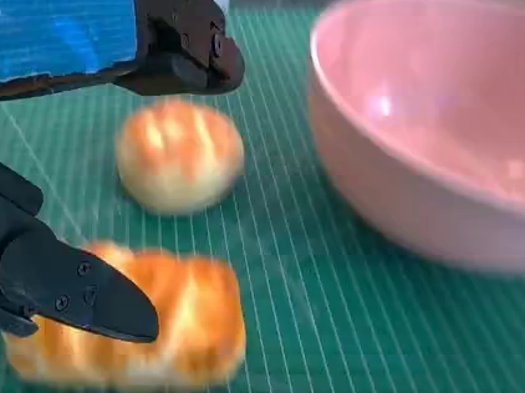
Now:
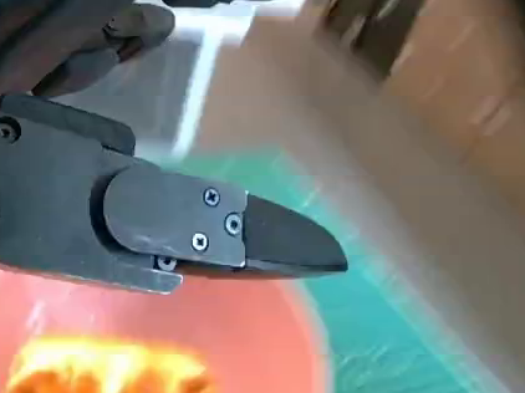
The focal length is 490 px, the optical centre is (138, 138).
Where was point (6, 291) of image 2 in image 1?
[342, 62]
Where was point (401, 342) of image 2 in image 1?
out of view
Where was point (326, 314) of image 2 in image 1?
out of view
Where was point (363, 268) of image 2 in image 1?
out of view
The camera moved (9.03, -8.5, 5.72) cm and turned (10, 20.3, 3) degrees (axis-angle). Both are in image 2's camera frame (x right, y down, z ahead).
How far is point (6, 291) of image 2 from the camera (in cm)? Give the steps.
Same point in image 1: (342, 62)
Lens distortion: small
Corrected for the turn = (342, 62) rotated by (-10, -20.3, -3) degrees = (155, 146)
Parallax in x = 155 − 6 = 149 px
Pixels from centre = 155 − 138 = 17 px
Depth = (focal length × move right − pixels from centre × move ahead) / parallax = (490 × 9.03 − 17 × 5.72) / 149 = (4424.7 − 97.24) / 149 = 4327.46 / 149 = 29.0 cm
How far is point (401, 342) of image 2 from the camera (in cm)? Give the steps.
Same point in image 1: out of view, so can't triangulate
Depth by eye ≈ 38.4 cm
